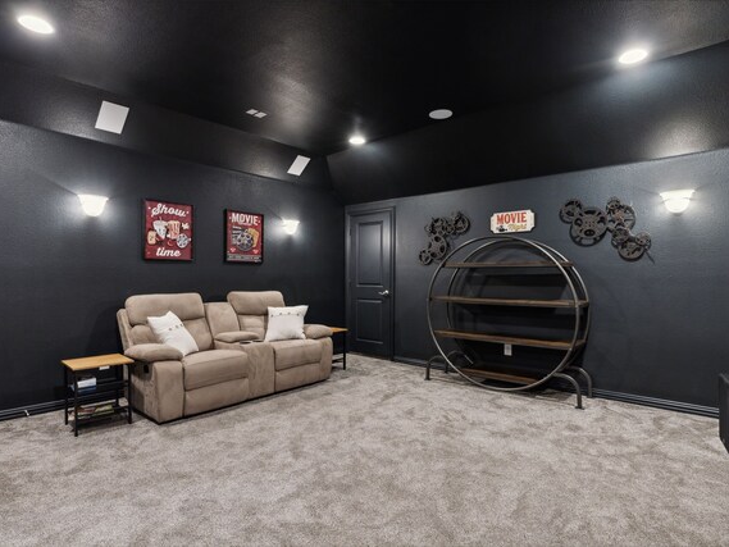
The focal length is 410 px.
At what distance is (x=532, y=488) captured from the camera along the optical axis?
220 centimetres

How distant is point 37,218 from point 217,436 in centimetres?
237

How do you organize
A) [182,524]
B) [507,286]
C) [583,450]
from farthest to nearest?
[507,286] → [583,450] → [182,524]

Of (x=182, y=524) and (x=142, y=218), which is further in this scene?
(x=142, y=218)

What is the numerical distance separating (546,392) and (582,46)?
9.89 ft

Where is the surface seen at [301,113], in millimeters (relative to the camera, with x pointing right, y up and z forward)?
(-597, 1524, 3878)

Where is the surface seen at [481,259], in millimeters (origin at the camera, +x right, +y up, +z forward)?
(1346, 163, 4717)

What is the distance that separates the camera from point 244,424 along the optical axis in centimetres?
314

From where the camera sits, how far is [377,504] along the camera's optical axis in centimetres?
205

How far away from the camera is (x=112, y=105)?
11.8 feet

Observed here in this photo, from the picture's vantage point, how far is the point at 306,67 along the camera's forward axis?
302 cm

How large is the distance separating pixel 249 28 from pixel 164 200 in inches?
88.5

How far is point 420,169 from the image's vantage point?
16.1ft

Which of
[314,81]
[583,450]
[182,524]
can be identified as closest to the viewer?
[182,524]

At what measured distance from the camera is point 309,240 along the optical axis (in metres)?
5.65

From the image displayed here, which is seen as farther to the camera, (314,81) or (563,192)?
(563,192)

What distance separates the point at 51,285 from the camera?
136 inches

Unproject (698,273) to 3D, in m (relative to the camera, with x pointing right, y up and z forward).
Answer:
(2.82, 0.00, 3.45)

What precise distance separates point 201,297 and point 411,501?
3.24 metres

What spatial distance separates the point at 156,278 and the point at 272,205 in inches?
66.5

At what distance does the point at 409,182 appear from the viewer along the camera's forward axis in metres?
5.18

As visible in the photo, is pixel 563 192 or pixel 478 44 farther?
pixel 563 192

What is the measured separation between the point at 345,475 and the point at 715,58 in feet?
12.1
